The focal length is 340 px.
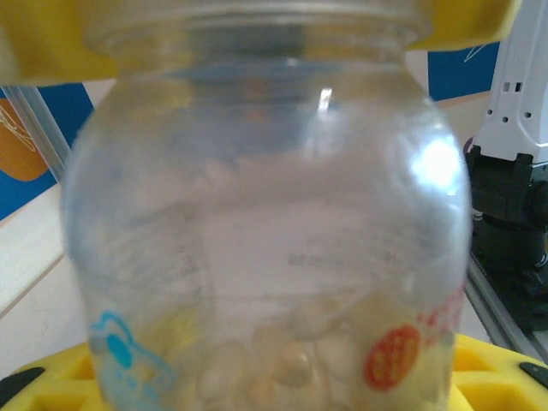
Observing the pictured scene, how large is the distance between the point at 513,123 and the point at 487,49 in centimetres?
35.5

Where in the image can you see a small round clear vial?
[265,215]

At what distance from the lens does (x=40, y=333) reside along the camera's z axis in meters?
0.498

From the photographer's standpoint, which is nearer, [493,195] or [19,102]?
[493,195]

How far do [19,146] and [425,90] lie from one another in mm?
795

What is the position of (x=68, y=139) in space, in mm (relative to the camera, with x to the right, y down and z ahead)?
(-455, -143, 736)

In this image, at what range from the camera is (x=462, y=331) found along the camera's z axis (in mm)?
338

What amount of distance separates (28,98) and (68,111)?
0.244ft

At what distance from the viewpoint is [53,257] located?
69.7cm

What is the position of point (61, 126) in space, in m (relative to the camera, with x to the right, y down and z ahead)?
(-0.462, -0.170, 0.722)

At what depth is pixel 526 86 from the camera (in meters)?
0.295

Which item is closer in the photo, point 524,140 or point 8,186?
point 524,140

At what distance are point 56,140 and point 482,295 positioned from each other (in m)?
0.824

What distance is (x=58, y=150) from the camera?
72.9 centimetres

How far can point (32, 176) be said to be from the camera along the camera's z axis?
2.245 feet

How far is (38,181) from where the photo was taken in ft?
2.283

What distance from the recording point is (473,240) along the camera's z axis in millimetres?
402
